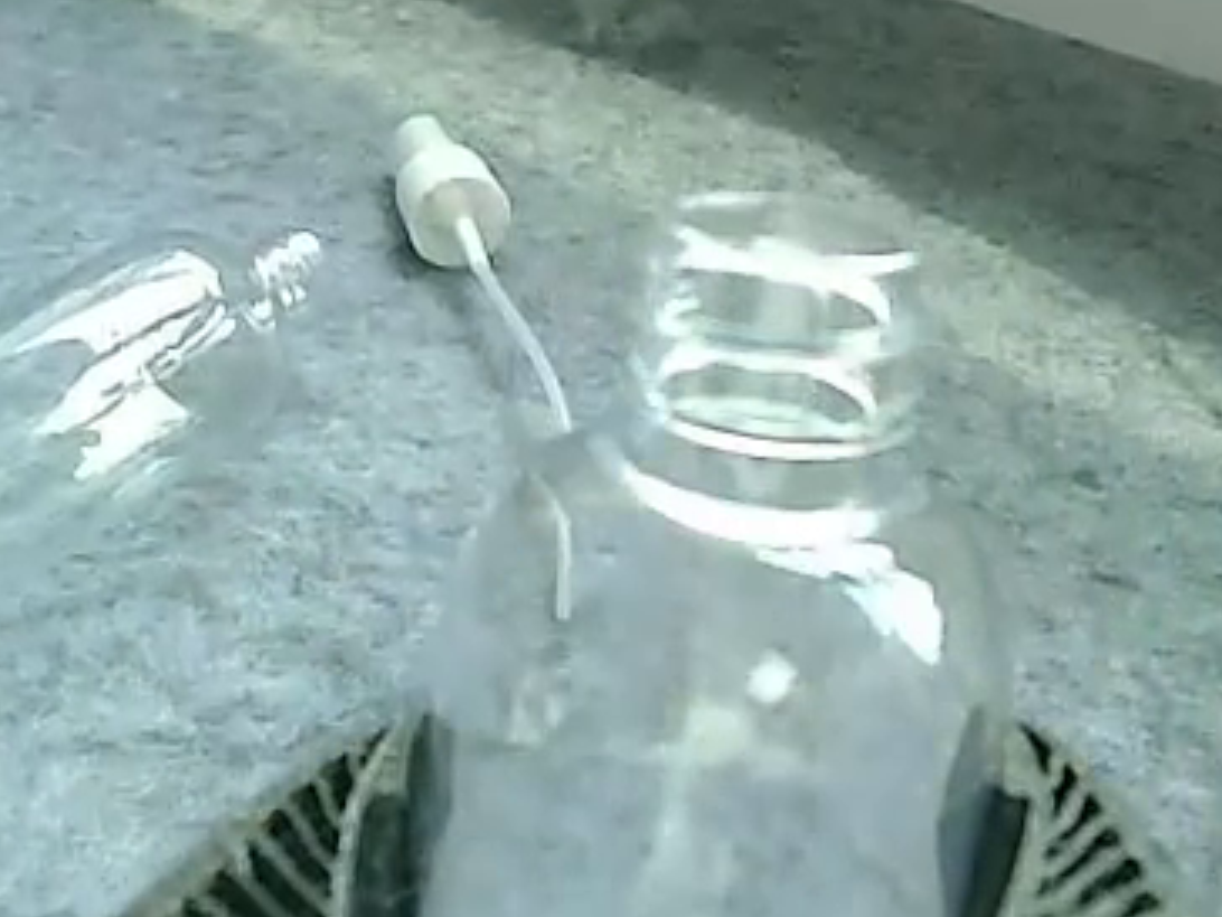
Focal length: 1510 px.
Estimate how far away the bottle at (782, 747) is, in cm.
11.7
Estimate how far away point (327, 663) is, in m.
0.25
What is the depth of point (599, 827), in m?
0.11
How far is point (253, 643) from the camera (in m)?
0.25
